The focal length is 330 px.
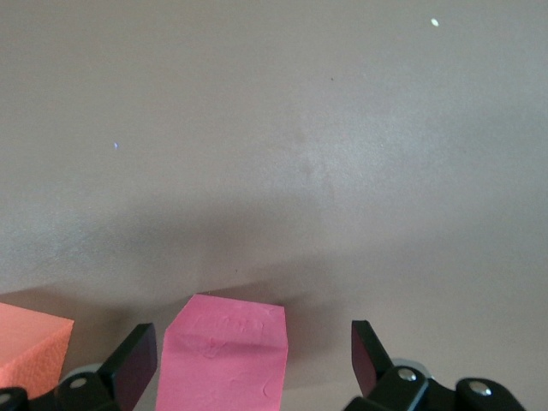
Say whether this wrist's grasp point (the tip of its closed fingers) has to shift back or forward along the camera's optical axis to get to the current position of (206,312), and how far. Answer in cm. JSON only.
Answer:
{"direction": "forward", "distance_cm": 2.2}

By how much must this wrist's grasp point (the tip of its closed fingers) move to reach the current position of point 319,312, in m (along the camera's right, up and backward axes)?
(0.039, -0.009, -0.052)

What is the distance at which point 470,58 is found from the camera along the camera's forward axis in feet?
0.697

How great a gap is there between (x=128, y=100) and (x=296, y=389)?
8.55 inches

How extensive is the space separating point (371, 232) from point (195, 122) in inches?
5.24

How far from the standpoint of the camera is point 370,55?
21.1 centimetres

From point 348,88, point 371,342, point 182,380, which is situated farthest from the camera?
point 348,88

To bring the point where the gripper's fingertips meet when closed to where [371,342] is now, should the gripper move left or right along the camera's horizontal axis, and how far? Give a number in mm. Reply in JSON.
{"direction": "right", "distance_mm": 47}

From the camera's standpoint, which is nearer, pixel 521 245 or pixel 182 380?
pixel 182 380

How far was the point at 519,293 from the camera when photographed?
0.715 ft

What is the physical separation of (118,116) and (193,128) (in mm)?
48

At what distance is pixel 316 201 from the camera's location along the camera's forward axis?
214 millimetres

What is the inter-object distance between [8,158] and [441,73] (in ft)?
0.929

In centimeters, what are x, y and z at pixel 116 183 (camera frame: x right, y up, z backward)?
(-10.2, 1.5, -21.1)

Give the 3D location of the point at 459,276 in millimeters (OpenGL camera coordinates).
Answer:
(121, -46, -217)

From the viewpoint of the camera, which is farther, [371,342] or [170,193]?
[170,193]

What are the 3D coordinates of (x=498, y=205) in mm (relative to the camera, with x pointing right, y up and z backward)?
(146, 1, -216)

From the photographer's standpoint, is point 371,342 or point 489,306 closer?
point 371,342

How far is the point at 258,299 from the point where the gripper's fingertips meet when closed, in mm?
51

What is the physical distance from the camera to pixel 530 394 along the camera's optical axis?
0.220 m

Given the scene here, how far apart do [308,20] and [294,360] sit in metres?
0.221

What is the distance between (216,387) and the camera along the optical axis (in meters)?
0.158

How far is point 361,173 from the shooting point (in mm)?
214

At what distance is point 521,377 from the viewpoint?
220 millimetres

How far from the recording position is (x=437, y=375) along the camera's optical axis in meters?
0.219

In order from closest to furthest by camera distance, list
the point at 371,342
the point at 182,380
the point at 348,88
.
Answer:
the point at 371,342, the point at 182,380, the point at 348,88

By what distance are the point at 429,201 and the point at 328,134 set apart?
0.079 metres
